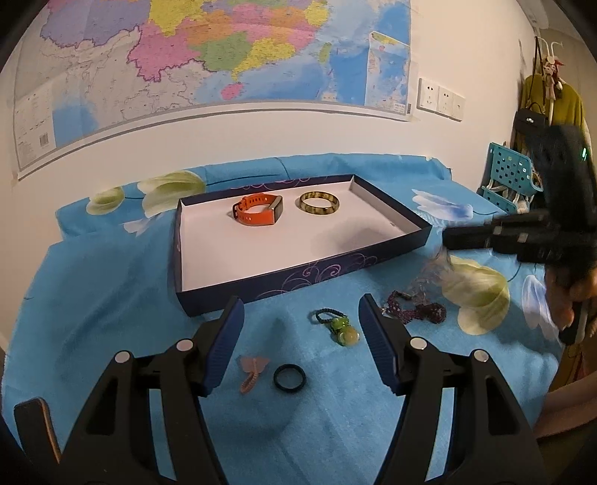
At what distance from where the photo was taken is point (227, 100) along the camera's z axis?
322 mm

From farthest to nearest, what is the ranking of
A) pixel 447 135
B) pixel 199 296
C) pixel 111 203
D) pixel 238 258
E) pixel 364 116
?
pixel 447 135 → pixel 364 116 → pixel 111 203 → pixel 238 258 → pixel 199 296

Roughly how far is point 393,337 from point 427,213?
1.097 ft

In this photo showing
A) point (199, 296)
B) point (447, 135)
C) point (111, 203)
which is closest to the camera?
point (199, 296)

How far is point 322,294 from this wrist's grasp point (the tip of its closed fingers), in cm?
8.3

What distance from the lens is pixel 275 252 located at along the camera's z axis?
9.99 inches

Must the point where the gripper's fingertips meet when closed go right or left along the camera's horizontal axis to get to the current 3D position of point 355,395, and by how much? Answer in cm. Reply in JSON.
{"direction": "right", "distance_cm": 3.9}

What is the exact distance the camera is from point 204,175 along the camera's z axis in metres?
0.36

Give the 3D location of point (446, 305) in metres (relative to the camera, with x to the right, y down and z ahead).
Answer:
(0.152, 0.068, 0.197)

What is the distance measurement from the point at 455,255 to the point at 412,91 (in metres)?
0.44

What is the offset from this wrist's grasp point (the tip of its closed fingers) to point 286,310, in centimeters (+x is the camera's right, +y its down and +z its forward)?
(-1.1, 2.6, 6.1)

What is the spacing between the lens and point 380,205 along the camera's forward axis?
34.7cm

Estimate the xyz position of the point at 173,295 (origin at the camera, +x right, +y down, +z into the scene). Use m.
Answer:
(-0.121, 0.053, 0.192)

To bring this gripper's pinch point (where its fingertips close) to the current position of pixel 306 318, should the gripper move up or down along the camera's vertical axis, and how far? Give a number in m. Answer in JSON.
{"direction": "down", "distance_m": 0.031}

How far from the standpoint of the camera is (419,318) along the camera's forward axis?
0.606 feet

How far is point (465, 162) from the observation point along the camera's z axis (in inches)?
26.34

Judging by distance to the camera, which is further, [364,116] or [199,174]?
[364,116]

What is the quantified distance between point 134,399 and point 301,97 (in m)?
0.45

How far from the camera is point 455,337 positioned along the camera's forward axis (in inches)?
6.46

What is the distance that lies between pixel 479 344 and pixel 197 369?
232 mm

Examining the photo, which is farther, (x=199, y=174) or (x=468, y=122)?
(x=468, y=122)

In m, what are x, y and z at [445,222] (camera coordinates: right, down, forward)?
(0.251, -0.031, 0.339)

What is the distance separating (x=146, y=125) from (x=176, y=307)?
12.17 inches

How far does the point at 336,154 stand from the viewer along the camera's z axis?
456mm

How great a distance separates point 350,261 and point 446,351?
0.13 metres

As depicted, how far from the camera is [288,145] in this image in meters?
0.41
